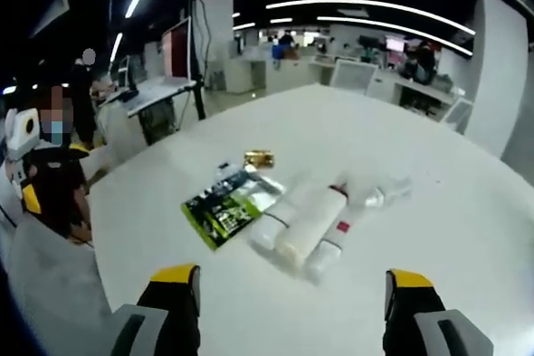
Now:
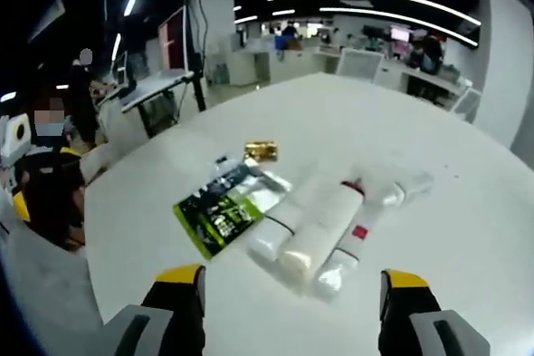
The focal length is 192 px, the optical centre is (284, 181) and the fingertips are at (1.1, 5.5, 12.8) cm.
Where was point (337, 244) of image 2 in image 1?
[323, 236]
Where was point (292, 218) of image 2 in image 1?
[287, 215]
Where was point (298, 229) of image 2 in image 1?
[291, 224]
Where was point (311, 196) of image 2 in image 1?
[304, 197]
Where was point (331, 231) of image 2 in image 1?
[319, 225]
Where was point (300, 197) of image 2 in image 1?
[294, 198]
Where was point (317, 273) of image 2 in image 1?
[307, 260]
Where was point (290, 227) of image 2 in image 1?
[285, 222]
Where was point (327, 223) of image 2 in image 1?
[315, 219]
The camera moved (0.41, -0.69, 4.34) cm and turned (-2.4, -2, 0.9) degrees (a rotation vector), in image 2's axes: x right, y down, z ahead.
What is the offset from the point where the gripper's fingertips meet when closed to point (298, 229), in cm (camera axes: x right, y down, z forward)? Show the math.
Same point in image 1: (291, 224)
Lens distortion: too large to triangulate
Estimated depth ~ 19.9 cm
Right of the camera = (x - centre x) * depth / focal length = (298 - 284) * 19.9 / 192 = 1.5 cm
Down from the camera = (y - centre y) * depth / focal length = (229 - 181) * 19.9 / 192 = 5.0 cm
From the fingertips = (right, down, depth) - fingertips = (1.5, 5.0, 19.9) - (1.1, 5.5, 12.8) = (0.4, -0.5, 7.1) cm
If I closed now, would that point be between the fingertips? no
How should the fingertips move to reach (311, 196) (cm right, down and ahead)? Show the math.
Same point in image 1: (304, 197)
Lens distortion: small
Without the rotation = (304, 197) rotated by (2.4, 2, -0.9) degrees = (311, 189)
Disparity in y = 189 - 196 = -7 px, too small to triangulate
Estimated depth ~ 24.2 cm
Right of the camera = (x - centre x) * depth / focal length = (311 - 284) * 24.2 / 192 = 3.4 cm
Down from the camera = (y - centre y) * depth / focal length = (196 - 181) * 24.2 / 192 = 1.9 cm
From the fingertips = (right, down, depth) - fingertips = (3.4, 1.9, 24.2) - (1.1, 5.5, 12.8) = (2.3, -3.6, 11.4) cm
If I closed now, would that point be between the fingertips? no
